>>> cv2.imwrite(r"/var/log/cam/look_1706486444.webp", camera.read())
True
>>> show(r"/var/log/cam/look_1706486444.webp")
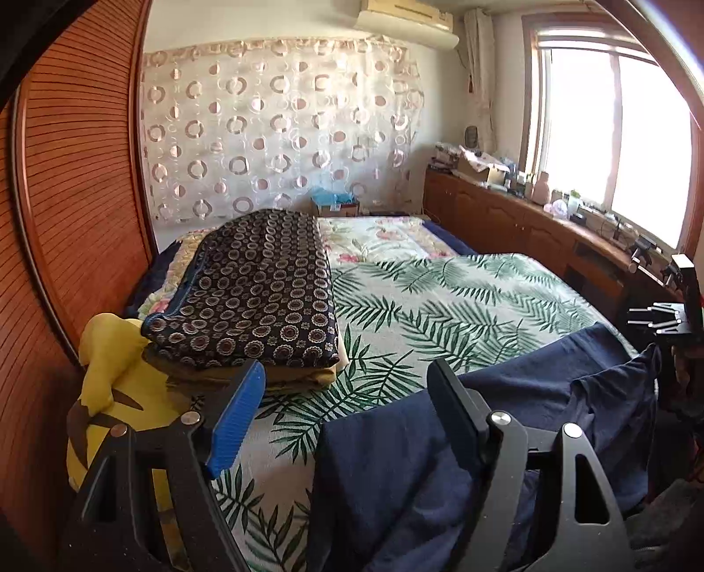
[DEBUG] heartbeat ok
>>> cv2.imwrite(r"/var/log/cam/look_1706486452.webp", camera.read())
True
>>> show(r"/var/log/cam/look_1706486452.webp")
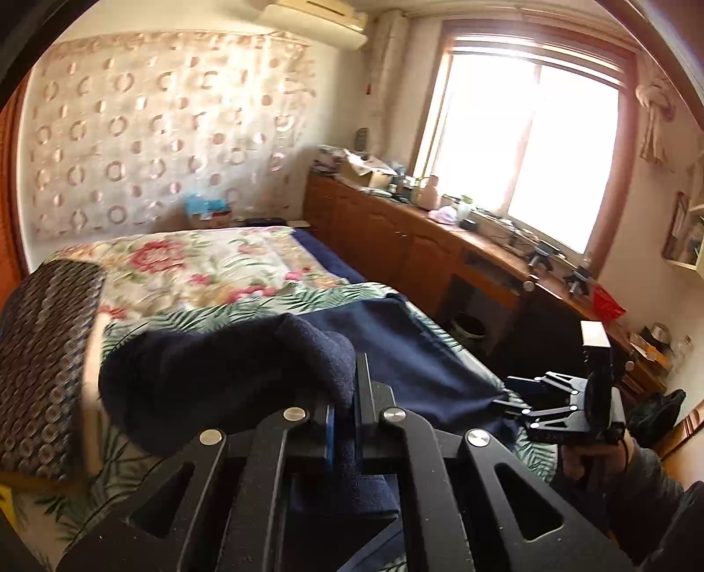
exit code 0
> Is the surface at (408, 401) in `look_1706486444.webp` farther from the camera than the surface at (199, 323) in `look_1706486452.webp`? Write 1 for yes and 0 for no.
0
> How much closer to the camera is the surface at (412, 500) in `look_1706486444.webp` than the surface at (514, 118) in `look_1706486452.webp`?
105.0 centimeters
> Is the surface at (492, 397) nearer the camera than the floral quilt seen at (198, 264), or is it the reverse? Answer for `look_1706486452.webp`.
the surface at (492, 397)
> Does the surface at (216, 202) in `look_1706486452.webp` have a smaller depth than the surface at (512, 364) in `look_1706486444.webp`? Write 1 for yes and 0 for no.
0
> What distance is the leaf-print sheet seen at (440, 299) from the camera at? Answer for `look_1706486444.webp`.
38.3 centimeters
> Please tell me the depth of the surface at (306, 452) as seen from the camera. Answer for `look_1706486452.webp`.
6.8 centimeters
